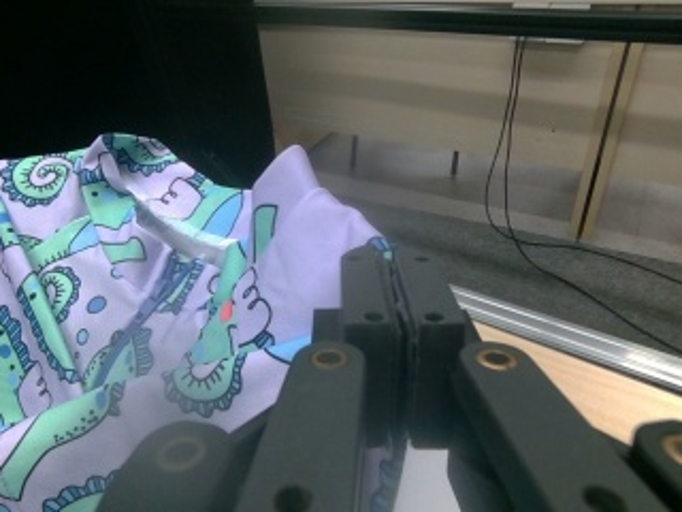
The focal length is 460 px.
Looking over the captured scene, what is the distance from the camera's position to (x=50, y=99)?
1.06 metres

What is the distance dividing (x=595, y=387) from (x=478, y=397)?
13.03 inches

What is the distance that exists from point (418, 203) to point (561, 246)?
49.6 centimetres

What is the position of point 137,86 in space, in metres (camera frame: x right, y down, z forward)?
(-0.535, -0.446, 1.211)

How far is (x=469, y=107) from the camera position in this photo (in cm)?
132.3

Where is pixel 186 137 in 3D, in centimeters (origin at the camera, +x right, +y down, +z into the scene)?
(-43.6, -33.4, 130.4)

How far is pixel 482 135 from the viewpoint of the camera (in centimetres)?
135.3

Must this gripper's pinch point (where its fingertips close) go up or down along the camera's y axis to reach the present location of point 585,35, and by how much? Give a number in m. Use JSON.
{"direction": "up", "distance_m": 0.362}

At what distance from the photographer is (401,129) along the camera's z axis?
1486 millimetres

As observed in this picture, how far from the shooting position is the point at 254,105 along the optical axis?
1.28 m

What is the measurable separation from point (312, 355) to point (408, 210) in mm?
1600

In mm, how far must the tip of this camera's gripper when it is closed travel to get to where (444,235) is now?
1437

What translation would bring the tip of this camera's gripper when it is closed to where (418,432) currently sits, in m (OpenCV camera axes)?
(0.005, 0.025, -0.031)

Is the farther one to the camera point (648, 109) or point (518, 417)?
point (648, 109)

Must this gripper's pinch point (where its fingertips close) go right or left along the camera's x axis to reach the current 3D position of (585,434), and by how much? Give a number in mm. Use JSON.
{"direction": "right", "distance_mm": 20}

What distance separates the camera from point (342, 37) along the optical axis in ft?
4.58

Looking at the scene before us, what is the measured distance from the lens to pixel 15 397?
0.20m

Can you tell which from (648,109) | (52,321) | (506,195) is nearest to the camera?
(52,321)

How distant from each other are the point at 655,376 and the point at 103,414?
1203 millimetres

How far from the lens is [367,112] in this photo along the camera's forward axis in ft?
4.96

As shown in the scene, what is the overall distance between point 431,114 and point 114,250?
1.32m

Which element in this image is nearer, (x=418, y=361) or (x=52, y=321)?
(x=418, y=361)

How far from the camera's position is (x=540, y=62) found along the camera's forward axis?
115.4 cm

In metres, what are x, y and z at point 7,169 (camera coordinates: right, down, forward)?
(-0.158, -0.041, 0.218)

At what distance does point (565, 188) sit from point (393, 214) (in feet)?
2.00

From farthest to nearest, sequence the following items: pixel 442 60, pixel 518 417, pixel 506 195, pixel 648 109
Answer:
pixel 506 195, pixel 442 60, pixel 648 109, pixel 518 417

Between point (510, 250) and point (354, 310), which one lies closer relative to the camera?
point (354, 310)
